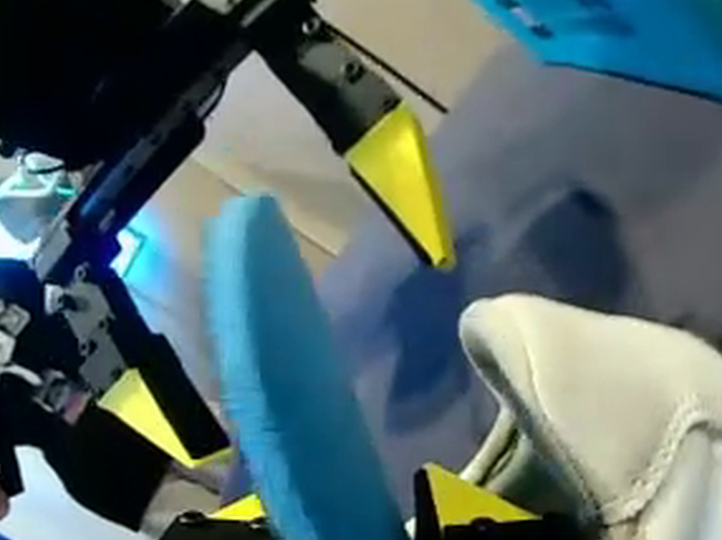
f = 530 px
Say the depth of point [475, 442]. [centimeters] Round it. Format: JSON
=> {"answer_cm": 27}
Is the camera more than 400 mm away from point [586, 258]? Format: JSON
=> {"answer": false}
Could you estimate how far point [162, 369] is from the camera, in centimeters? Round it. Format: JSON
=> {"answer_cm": 16}
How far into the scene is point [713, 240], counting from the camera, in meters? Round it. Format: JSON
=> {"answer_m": 0.20}
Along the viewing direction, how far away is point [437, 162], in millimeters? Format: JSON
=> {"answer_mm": 659}
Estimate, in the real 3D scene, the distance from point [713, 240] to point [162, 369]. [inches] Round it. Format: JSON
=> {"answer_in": 9}
